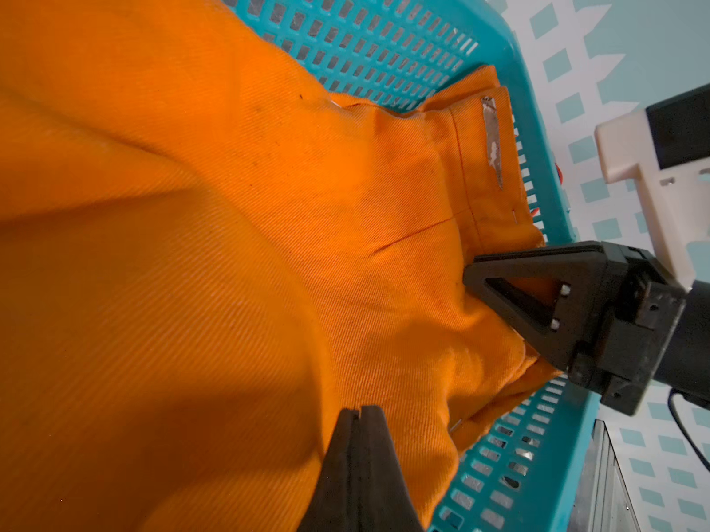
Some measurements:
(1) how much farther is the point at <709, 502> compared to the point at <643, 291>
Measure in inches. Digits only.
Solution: 13.2
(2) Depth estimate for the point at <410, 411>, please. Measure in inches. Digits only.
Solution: 5.9
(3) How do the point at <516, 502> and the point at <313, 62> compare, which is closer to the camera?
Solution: point at <516, 502>
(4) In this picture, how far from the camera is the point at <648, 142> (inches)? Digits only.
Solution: 6.1
